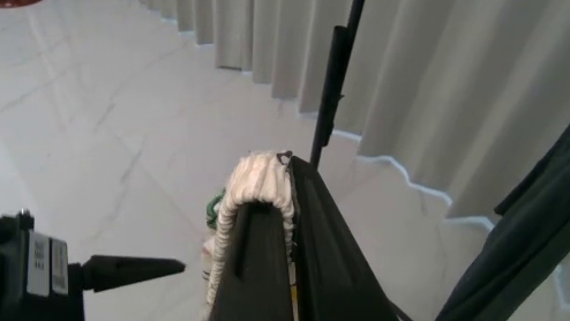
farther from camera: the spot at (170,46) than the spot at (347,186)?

yes

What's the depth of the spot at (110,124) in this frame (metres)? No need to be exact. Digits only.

1.6

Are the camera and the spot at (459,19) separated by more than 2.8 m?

no

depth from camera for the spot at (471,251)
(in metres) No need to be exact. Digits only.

1.3

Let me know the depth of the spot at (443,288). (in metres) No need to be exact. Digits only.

1.2

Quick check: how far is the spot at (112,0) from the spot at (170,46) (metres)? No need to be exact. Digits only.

0.8

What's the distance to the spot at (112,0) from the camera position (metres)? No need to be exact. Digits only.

2.5

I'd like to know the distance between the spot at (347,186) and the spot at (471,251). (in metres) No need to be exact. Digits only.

0.5

